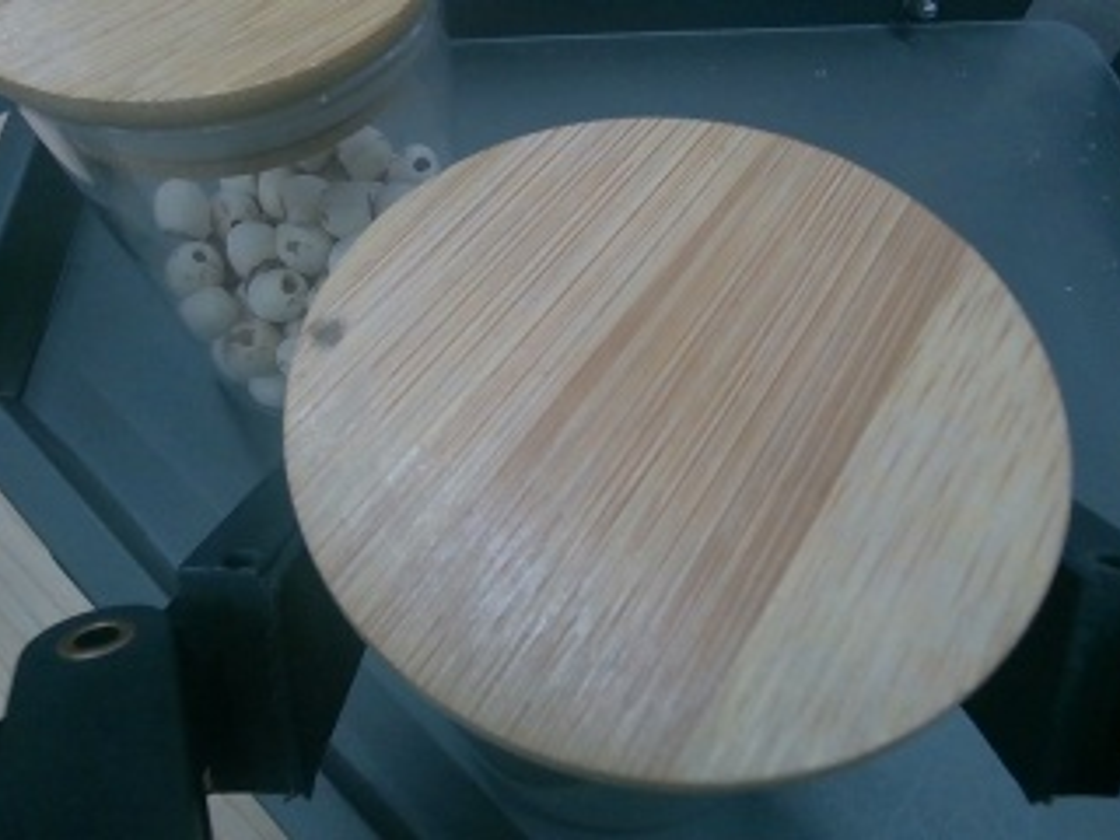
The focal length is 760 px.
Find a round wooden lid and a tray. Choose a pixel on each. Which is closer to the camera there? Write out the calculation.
Round wooden lid: pixel (677, 418), depth ≈ 5.3 cm
Tray: pixel (981, 110), depth ≈ 20.7 cm
Depths: 5.3 < 20.7
Closer: round wooden lid
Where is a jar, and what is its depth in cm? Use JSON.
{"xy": [239, 117], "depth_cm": 8.9}
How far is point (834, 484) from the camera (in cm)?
5.0
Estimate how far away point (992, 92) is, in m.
0.21
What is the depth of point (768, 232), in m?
0.06
